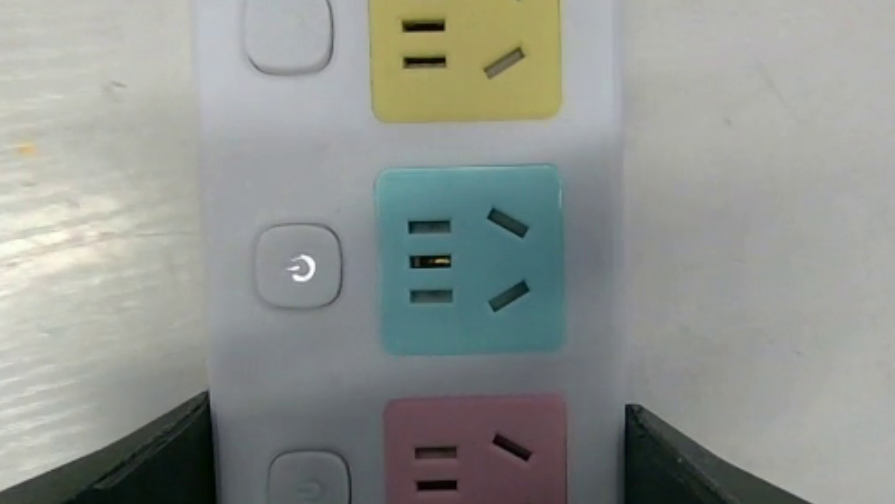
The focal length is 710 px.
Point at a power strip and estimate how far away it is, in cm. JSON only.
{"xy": [406, 49], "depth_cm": 11.9}
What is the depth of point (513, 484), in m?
0.13
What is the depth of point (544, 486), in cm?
12.7
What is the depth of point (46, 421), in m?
0.15
